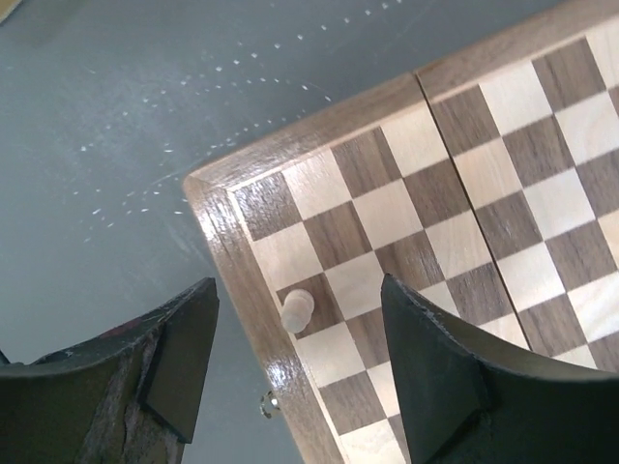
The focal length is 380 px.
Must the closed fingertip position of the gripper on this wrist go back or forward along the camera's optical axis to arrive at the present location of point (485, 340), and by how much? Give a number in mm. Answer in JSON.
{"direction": "back", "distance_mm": 63}

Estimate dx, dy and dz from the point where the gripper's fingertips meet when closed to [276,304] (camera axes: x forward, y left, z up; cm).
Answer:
(6.7, 1.5, -2.0)

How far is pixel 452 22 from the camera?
0.739 feet

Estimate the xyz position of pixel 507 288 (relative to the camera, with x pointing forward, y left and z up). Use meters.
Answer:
(0.206, -0.108, -0.029)

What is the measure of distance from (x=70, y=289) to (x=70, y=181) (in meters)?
0.072

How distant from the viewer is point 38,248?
250 mm

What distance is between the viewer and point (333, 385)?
216 millimetres

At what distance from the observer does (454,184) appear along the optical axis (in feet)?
0.673

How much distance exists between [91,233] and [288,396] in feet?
0.540

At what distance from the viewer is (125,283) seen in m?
0.248

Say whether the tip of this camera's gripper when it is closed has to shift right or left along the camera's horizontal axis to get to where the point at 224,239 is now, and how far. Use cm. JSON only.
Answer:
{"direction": "left", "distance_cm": 4.4}

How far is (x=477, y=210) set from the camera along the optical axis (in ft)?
0.673

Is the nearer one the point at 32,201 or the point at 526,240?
the point at 526,240

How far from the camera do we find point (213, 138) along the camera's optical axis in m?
0.239

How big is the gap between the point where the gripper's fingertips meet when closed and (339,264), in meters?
0.067

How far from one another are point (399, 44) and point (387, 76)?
20mm

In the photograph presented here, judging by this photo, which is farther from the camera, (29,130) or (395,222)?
(29,130)

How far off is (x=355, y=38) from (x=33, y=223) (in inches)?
9.48

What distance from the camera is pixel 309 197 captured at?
0.693 ft

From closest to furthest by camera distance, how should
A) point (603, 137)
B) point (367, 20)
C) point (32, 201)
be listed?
1. point (603, 137)
2. point (367, 20)
3. point (32, 201)

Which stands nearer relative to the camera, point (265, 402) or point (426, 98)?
point (426, 98)

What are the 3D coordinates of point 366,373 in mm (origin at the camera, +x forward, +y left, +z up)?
(215, -32, -79)

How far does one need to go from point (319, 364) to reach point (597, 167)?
185 mm

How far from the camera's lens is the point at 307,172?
8.30 inches

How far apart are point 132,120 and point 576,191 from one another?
10.44 inches

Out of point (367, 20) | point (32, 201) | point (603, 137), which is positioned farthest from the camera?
point (32, 201)

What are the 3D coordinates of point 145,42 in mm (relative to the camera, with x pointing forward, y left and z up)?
(239, 104, 123)
